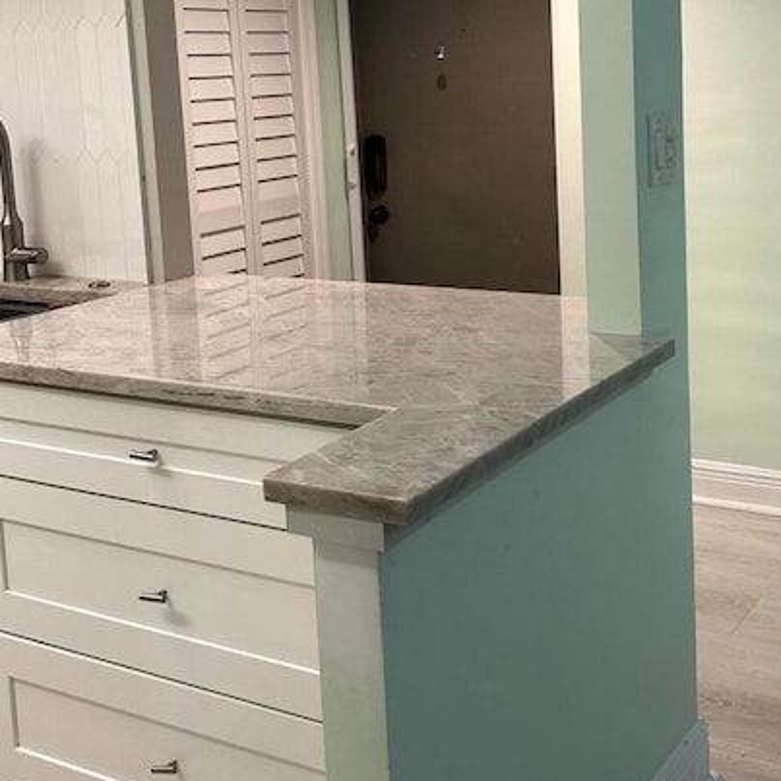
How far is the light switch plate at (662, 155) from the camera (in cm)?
215.4
